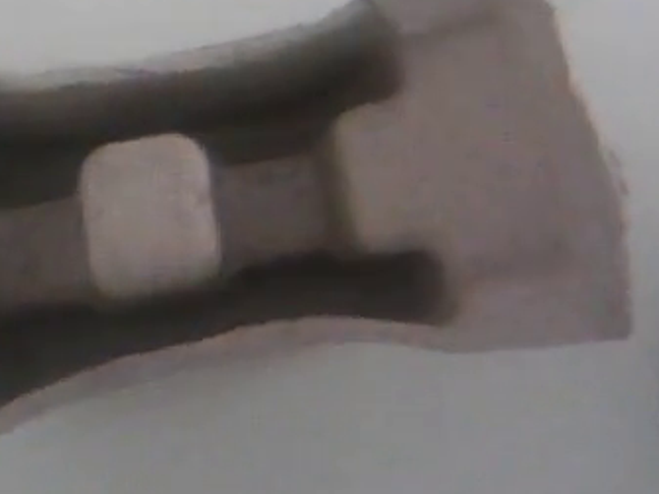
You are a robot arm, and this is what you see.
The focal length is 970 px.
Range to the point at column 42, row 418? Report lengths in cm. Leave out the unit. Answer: 21.1
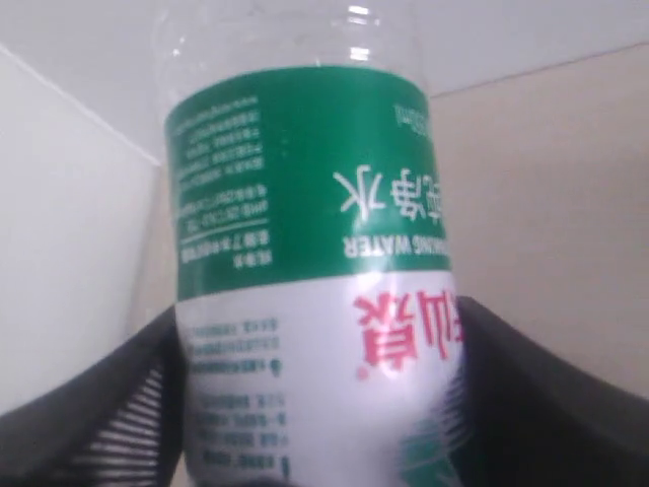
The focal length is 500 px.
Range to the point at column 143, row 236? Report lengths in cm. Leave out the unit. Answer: 57.7
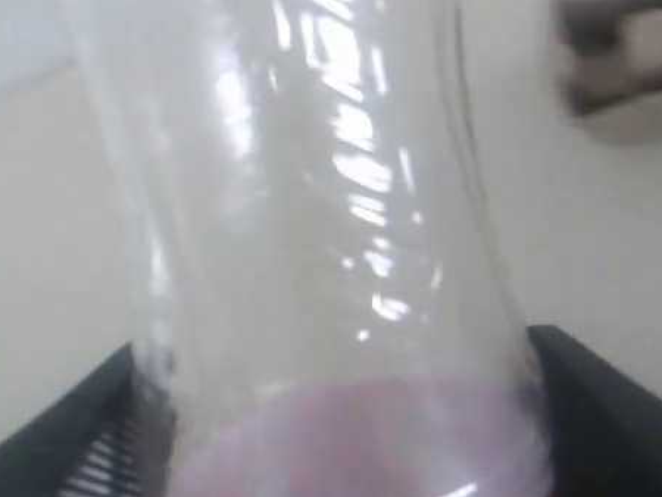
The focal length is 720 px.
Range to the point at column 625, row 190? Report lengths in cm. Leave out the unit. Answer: 35.3
